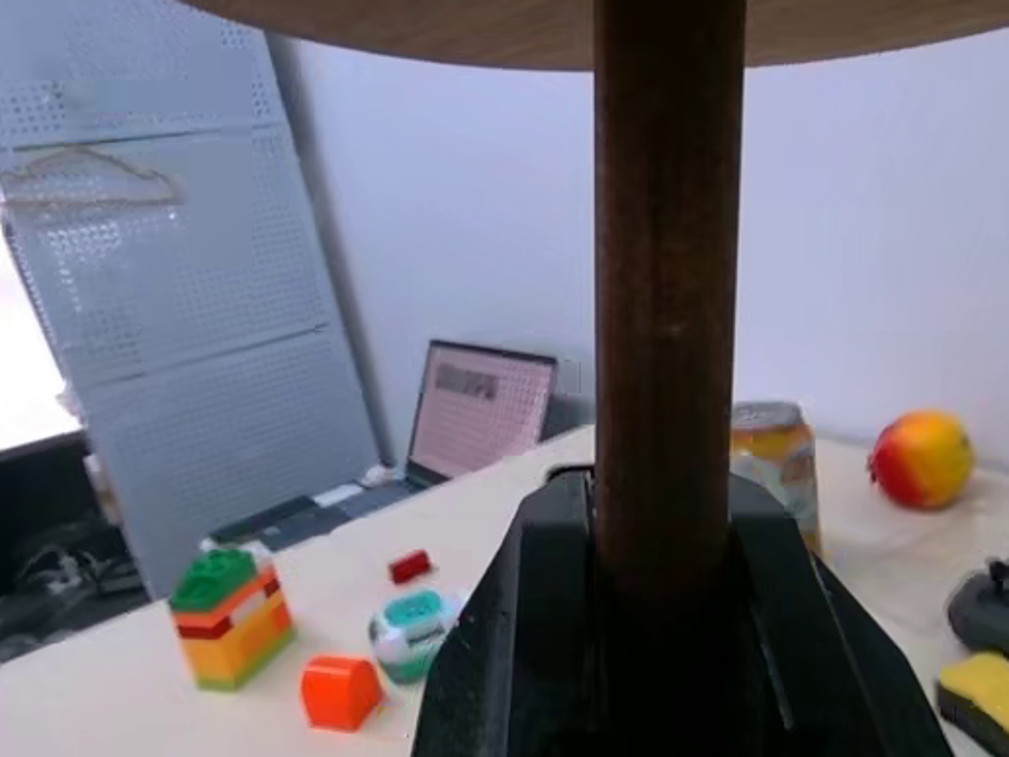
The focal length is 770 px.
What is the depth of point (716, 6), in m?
0.07
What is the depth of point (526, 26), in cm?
10.4
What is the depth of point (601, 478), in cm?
7.2
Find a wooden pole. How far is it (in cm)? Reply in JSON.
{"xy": [667, 8], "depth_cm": 6.4}
